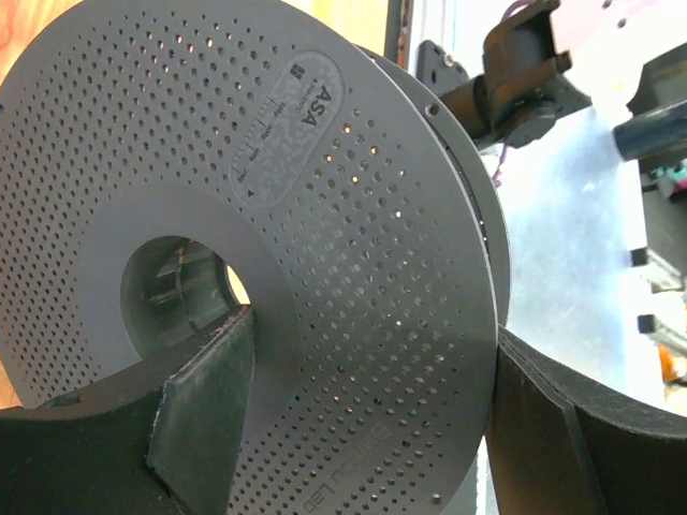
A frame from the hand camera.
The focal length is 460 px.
<question>How far do you reckon point x=204, y=262 is from point x=50, y=414? Give it in centimeters. Leave out the unit.</question>
<answer>12.2</answer>
<question>Kindly provide the distance between point x=363, y=417 and point x=676, y=202. Give it in centimeters. Leave out the unit.</question>
<answer>409.2</answer>
<question>Is the camera more than 20 cm away from point x=363, y=417?</question>
<answer>No</answer>
<question>How much distance lies between point x=208, y=493 and point x=132, y=260, point to point? Give it in centimeters. Leave out the unit.</question>
<answer>8.3</answer>
<question>Of point x=50, y=414 and point x=31, y=150, which has the smaller depth?</question>
<answer>point x=50, y=414</answer>
<question>In this picture, how far from the camera is point x=204, y=262? Give it in centimeters. Leave out the unit.</question>
<answer>17.9</answer>
